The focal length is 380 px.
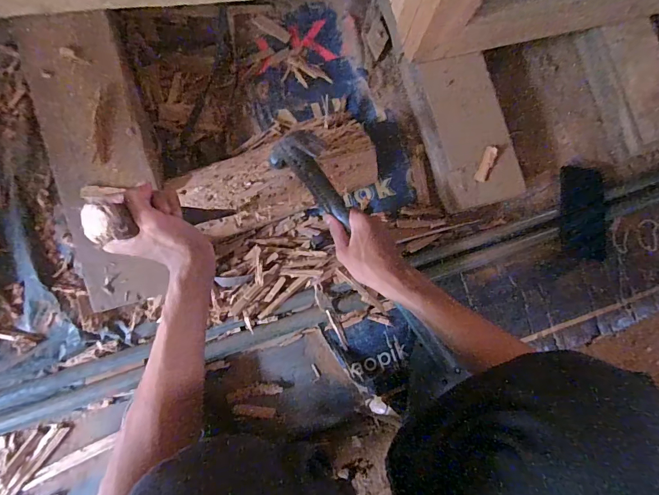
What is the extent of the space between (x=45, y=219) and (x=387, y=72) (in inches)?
22.31

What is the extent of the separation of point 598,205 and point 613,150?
10.9cm

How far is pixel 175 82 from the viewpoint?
614mm

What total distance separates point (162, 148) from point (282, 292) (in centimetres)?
28.6

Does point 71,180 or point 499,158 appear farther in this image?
point 499,158

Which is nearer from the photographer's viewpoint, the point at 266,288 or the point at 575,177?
the point at 266,288

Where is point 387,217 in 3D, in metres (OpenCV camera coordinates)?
(0.095, -0.049, 0.618)

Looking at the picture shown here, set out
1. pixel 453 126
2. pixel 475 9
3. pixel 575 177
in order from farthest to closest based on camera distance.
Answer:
pixel 575 177 → pixel 453 126 → pixel 475 9

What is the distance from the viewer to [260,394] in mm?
573

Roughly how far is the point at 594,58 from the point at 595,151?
166mm

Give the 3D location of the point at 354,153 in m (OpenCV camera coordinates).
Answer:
(0.038, -0.143, 0.578)

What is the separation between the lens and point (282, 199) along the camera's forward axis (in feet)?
1.874

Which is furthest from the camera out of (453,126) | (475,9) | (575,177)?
(575,177)

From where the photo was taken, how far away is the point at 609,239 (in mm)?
643

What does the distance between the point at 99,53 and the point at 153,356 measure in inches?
16.42

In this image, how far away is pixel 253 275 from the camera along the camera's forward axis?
0.559 metres

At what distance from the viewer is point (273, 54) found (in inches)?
25.10

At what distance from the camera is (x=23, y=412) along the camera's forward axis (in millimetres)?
546

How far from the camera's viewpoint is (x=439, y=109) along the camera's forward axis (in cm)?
57.8

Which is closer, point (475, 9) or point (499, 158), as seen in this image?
point (475, 9)

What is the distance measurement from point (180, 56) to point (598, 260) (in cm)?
77.4

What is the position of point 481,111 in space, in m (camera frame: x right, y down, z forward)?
(0.237, -0.211, 0.581)

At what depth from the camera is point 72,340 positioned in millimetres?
540
